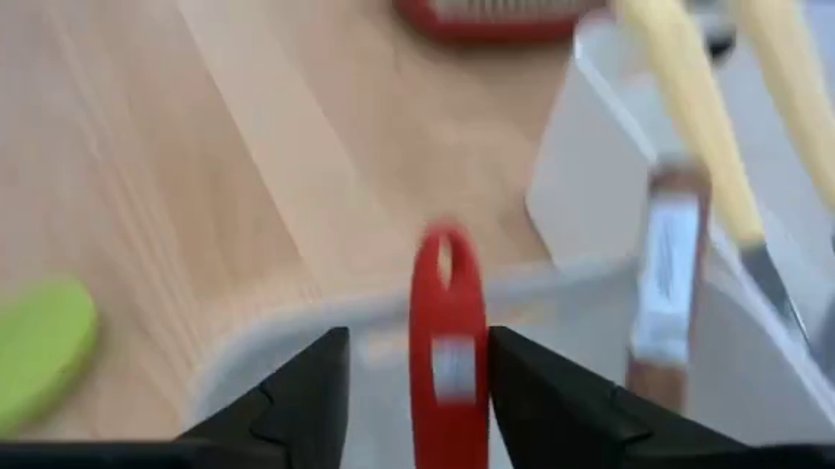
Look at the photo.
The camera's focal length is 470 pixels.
[request] how much further forward from fingertips to the green utensil seen at (16, 356)
In centimetres, please. Roughly is fine. Tell me briefly.
[reply] Around 6 cm to go.
[request] gripper has to go right for the green utensil seen at (16, 356)?
[reply] No.
[request] Find how much the green utensil seen at (16, 356) is above or below the end effector axis, per the wrist camera. In centimetres, please. Roughly is fine. Tell me briefly.
[reply] I'd say 4 cm down.
[request] Do you know how far the fingertips are from the red-handled utensil seen at (448, 305), in centimetres? Roughly is fine. Tell me briefly.
[reply] Something like 2 cm.
